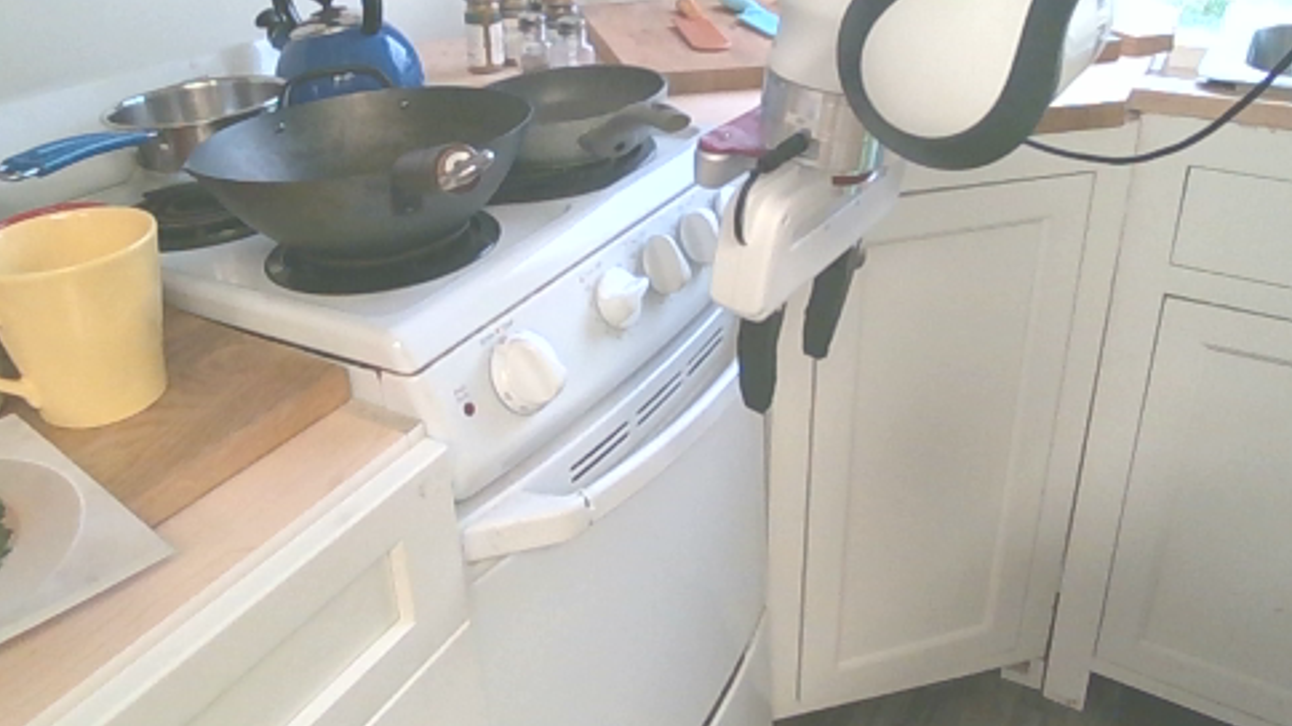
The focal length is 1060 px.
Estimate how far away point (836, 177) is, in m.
0.624
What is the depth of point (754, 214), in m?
0.583
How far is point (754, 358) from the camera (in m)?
0.669
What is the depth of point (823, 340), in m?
0.747
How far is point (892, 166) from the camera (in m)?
0.707
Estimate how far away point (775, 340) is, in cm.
65.3
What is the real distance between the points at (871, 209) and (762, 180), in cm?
15.0
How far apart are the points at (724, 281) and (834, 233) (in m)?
0.095
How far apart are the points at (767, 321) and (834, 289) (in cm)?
10.3
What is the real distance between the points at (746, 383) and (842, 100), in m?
0.202
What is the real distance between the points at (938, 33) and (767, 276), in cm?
18.3
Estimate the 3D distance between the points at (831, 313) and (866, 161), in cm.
16.1
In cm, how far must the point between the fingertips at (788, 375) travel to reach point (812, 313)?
4.9
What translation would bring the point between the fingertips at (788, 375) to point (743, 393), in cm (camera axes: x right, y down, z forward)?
-3.6, 0.8, -3.4
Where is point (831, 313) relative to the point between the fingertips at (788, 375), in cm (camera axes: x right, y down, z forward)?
3.1, -4.1, 1.0
